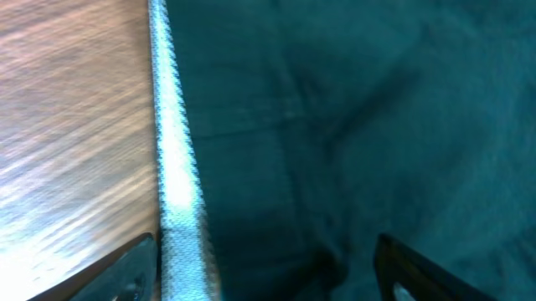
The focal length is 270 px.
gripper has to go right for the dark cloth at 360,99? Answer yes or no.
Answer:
yes
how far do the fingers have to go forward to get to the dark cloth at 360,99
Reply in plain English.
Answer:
The approach-axis offset between the TCP and the dark cloth at 360,99 is 2.4 inches.
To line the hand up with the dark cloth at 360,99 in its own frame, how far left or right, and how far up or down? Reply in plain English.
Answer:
Aligning the claw with the dark cloth at 360,99 in the gripper's frame takes 1.8 inches to the right and 1.4 inches up.
